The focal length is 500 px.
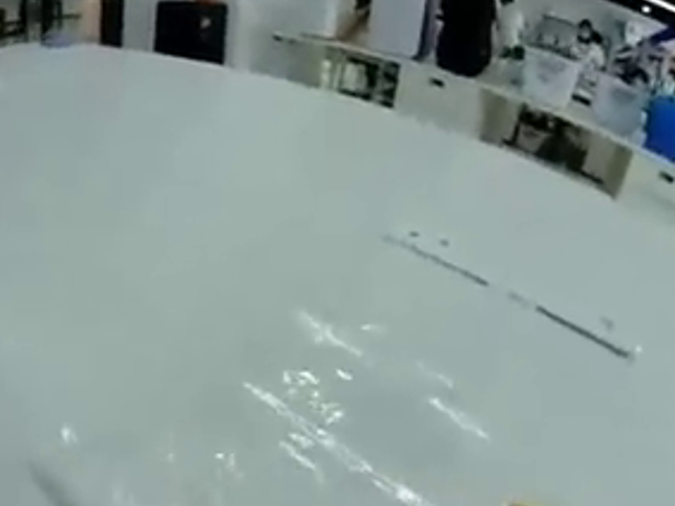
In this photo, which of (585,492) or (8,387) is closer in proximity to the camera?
(8,387)

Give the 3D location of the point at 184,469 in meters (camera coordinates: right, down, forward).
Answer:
(-0.075, 0.114, 0.237)

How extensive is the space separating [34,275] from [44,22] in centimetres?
614.7

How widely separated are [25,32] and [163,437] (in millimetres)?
6306

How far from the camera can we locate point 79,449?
22.6cm

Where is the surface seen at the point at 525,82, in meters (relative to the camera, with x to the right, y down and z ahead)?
(0.893, -0.754, 2.101)

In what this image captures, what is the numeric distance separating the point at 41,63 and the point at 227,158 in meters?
0.871

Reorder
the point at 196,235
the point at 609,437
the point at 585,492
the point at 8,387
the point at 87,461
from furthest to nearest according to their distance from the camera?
the point at 196,235
the point at 609,437
the point at 585,492
the point at 8,387
the point at 87,461

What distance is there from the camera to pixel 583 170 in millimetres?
4092

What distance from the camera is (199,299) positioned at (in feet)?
1.208

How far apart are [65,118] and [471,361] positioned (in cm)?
69.6

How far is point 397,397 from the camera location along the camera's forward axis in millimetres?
326

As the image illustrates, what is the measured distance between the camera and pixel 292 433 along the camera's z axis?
27.8 centimetres

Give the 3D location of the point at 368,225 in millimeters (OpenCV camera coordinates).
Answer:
(34, -30, 551)

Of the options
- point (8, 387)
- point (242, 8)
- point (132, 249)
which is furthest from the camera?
point (242, 8)

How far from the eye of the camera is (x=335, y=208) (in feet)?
1.865

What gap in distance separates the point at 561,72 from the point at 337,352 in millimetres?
2125

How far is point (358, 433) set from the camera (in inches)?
11.43

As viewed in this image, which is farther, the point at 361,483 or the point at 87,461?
the point at 361,483

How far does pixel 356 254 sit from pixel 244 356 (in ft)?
0.631

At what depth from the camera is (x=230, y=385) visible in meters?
0.299

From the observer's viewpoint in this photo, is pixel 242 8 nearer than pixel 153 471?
No

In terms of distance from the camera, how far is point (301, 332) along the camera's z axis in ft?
1.188
